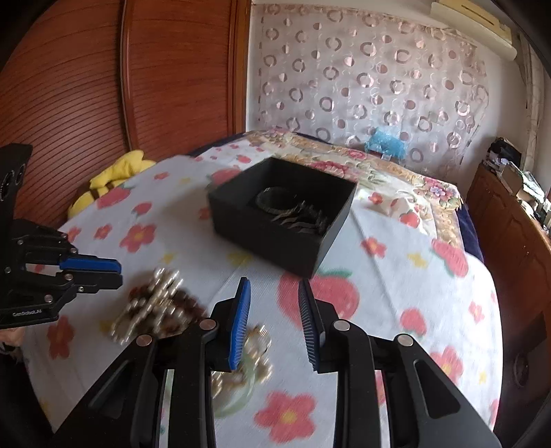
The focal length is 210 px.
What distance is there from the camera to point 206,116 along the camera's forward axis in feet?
3.392

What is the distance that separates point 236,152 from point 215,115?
13.62 inches

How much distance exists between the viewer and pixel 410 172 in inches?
42.53

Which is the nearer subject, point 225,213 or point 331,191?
point 225,213

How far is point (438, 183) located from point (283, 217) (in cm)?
126.4

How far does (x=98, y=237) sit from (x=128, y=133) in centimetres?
69.7

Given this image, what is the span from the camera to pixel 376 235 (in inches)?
10.09

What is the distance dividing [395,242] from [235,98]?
1316 millimetres

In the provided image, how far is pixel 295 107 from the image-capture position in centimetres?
183.7

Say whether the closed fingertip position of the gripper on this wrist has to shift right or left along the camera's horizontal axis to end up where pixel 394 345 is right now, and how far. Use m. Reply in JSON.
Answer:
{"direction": "right", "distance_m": 0.045}

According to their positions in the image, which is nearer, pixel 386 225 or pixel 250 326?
pixel 250 326

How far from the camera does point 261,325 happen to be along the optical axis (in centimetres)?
16.6

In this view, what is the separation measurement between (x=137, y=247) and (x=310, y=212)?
0.220 m

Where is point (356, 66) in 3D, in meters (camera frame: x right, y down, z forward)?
(0.722, -1.450, 1.330)

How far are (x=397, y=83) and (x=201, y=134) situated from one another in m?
1.657

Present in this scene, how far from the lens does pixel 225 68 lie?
0.953 meters

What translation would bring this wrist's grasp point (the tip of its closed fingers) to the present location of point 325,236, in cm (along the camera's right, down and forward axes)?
(4.0, -3.3, 3.9)

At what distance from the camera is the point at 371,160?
3.795 ft

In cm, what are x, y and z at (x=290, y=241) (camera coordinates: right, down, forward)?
(1.3, 0.8, 18.1)

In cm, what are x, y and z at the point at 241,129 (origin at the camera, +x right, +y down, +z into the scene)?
(-36.4, -114.4, 213.8)

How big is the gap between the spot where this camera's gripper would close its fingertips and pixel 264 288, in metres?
0.068

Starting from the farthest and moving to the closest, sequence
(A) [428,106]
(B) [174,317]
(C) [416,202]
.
(A) [428,106], (C) [416,202], (B) [174,317]

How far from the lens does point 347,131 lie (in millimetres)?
1763

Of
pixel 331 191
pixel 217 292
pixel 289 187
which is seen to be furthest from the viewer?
pixel 289 187

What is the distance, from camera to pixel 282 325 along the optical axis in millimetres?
167

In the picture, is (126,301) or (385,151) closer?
(126,301)

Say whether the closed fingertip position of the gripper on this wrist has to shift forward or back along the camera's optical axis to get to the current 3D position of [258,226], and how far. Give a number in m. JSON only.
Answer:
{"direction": "forward", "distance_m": 0.063}
